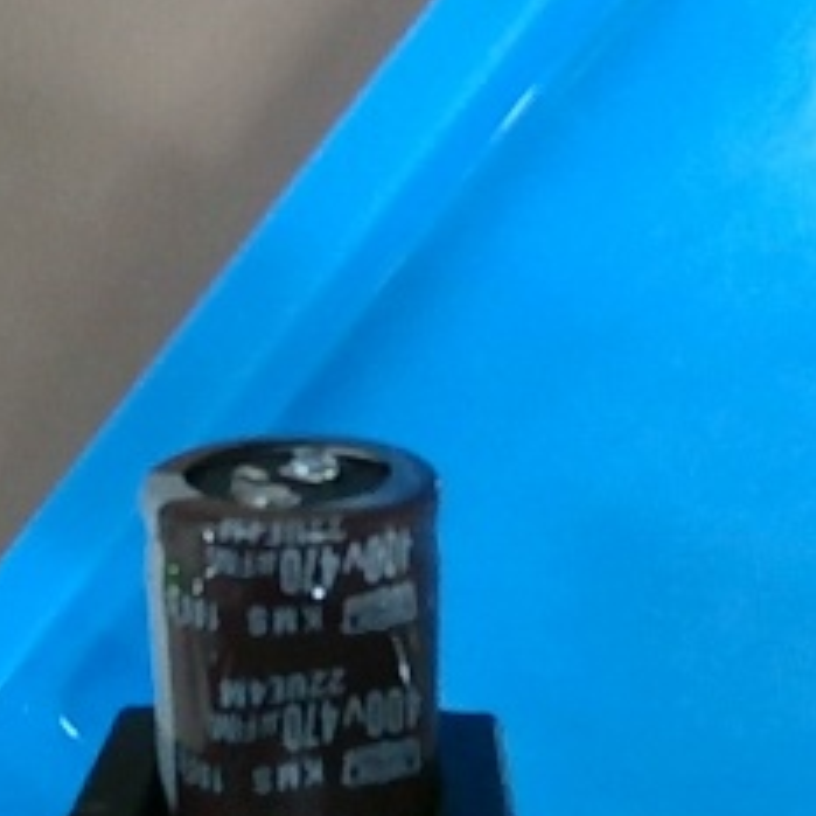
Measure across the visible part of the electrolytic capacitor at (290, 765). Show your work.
Physical size ~ 2.9 cm
Opposite edges: (159, 765), (436, 765)
Apparent size = 436 - 159 = 277 px
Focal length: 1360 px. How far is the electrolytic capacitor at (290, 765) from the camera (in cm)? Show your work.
Distance from the camera = focal length * physical size / apparent size = 1360 * 2.9 / 277 = 14.2 cm
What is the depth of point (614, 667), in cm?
25.3
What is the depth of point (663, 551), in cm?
24.6
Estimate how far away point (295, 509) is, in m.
0.134
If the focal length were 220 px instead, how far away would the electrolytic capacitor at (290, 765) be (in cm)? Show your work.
Distance from the camera = focal length * physical size / apparent size = 220 * 2.9 / 277 = 2.3 cm
